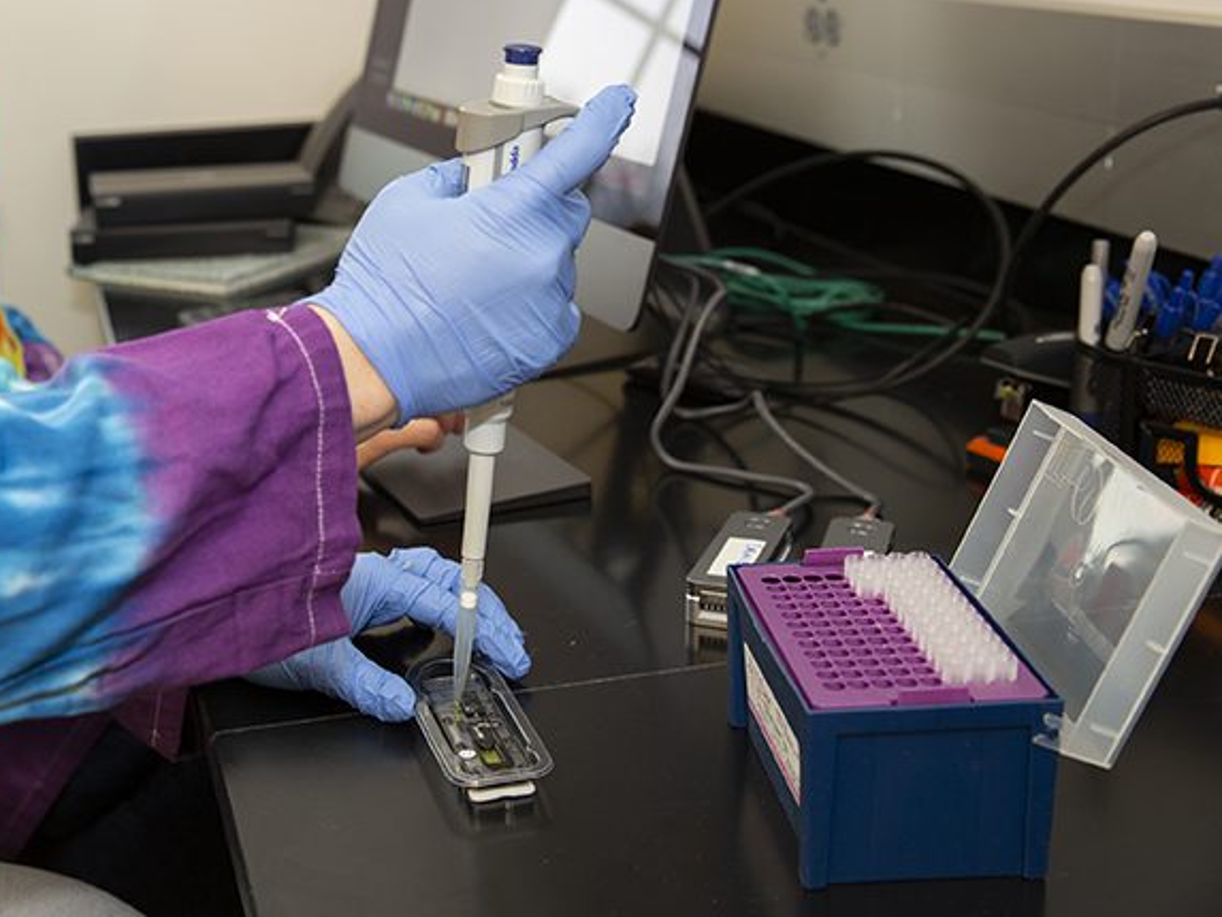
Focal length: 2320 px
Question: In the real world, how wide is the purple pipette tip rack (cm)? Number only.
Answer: 7.3

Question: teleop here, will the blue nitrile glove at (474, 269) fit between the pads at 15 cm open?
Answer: yes

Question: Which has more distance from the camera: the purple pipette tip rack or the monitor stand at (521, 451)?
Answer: monitor stand

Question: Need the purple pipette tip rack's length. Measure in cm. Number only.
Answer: 12.7

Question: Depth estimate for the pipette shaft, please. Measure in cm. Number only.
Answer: 99.2

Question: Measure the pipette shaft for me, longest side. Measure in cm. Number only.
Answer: 27.4

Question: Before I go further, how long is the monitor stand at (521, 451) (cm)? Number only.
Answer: 16.4

